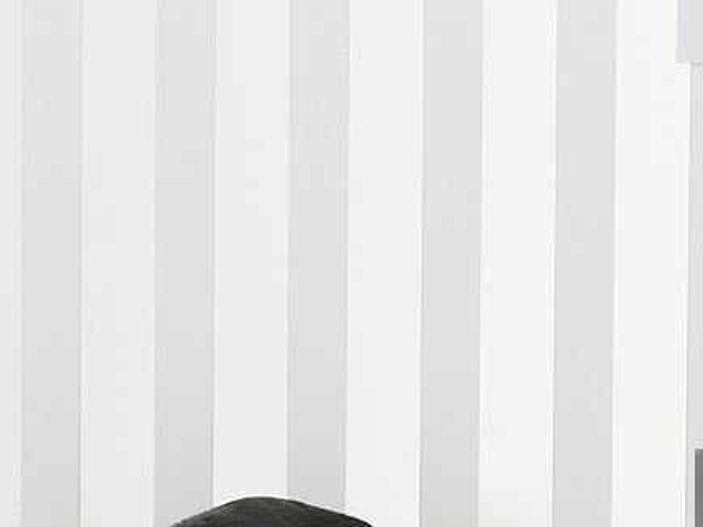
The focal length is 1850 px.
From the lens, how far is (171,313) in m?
4.16

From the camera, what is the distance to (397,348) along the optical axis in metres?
5.86

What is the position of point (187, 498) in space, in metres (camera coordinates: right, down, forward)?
(-0.36, 0.52, 4.16)

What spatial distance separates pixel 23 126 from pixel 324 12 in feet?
2.32

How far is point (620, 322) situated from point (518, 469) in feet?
1.86

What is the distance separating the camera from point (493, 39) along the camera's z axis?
19.5ft

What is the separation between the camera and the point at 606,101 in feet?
13.2

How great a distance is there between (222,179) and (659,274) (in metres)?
1.41

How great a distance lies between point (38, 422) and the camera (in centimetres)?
421

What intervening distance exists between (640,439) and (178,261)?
84.2 inches

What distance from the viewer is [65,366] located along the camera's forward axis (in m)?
4.20

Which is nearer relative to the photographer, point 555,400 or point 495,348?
point 555,400

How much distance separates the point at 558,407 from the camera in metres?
4.03

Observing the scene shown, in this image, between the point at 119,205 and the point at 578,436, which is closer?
the point at 578,436

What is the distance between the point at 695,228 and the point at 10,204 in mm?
2651

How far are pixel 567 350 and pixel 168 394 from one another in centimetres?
89

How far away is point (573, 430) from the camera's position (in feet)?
13.2

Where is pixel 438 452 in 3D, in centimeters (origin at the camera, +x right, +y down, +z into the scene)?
(19, 42, 406)

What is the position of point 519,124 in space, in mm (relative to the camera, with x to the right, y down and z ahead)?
(530, -439, 5835)

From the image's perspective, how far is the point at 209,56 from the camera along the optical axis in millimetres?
4166

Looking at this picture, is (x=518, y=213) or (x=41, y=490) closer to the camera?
(x=41, y=490)
